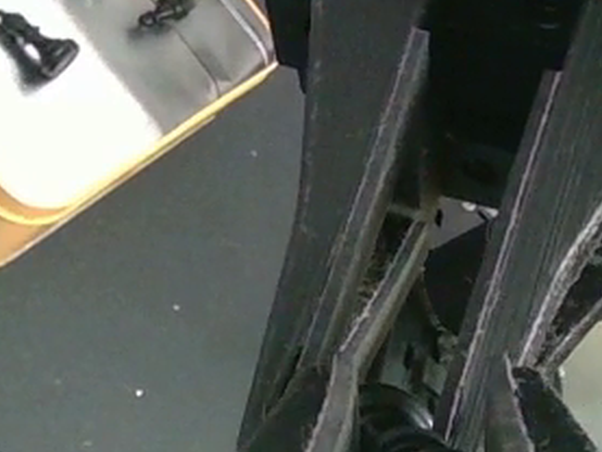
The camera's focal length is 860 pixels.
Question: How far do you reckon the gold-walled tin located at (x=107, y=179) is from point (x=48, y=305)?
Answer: ~6.3 cm

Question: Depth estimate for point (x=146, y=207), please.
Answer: ~40.8 cm

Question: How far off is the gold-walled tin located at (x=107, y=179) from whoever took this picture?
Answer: ~32.8 cm

